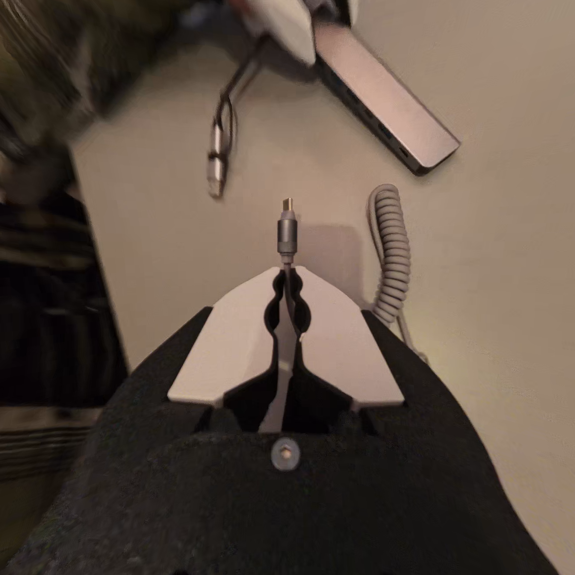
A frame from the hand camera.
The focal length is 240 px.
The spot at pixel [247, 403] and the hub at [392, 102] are 198 millimeters apart.
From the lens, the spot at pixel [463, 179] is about 156 millimeters away.
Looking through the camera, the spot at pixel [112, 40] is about 208 millimeters away.
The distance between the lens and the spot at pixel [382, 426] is 58 millimeters.
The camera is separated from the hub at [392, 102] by 161 millimeters.
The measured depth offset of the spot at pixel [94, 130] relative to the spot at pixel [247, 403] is 200 millimeters.
